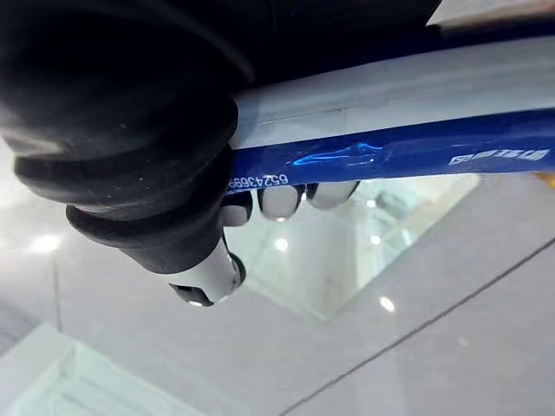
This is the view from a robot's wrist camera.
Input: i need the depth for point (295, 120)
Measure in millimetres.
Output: 67
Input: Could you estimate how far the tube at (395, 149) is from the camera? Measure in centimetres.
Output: 6.6
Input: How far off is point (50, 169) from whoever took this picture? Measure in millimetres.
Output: 44
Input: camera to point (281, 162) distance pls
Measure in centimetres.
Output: 7.6
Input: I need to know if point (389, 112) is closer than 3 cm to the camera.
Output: No.
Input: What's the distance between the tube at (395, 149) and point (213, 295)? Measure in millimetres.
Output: 75
